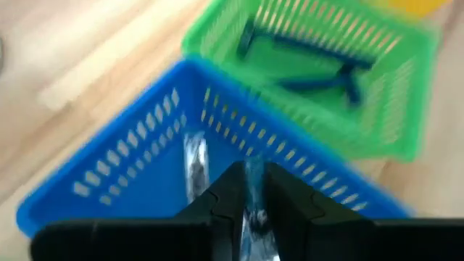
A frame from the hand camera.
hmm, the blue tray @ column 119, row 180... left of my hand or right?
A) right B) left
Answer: B
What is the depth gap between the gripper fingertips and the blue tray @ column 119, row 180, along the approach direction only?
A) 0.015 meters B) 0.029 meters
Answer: B
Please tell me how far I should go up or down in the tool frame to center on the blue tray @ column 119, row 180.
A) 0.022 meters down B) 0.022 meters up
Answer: A
